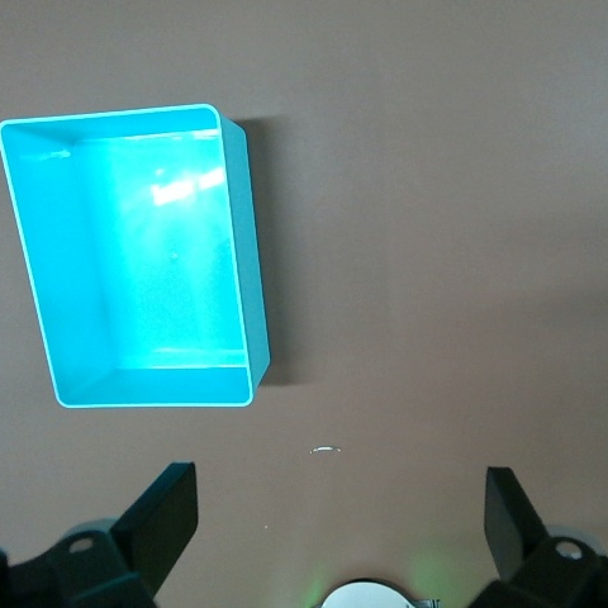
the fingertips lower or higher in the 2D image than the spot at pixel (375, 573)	higher
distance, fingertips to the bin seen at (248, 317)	16.4 inches
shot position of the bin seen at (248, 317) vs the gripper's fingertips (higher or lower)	higher
